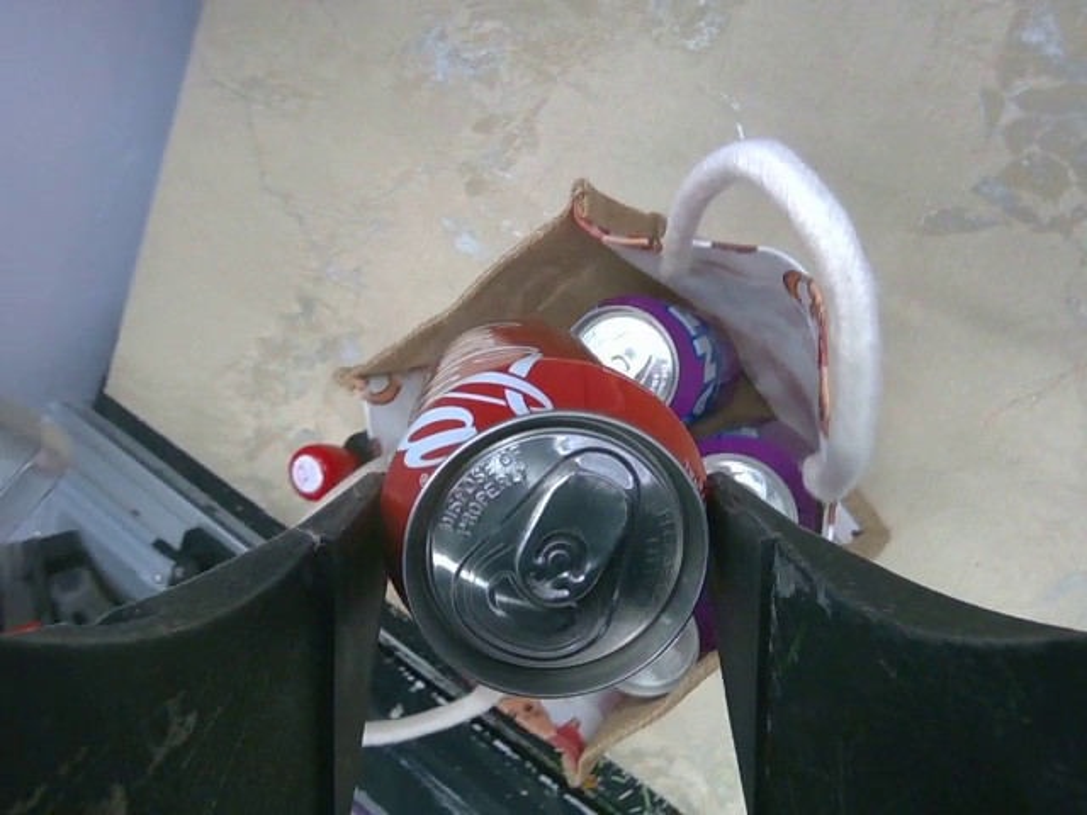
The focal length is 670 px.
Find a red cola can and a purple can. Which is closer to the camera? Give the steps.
Red cola can: at (546, 513), depth: about 11.5 cm
Purple can: at (647, 338), depth: about 27.3 cm
Compare the depths: 11.5 < 27.3
Closer: red cola can
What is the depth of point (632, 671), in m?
0.121
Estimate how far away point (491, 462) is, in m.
0.116
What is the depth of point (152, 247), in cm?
54.7
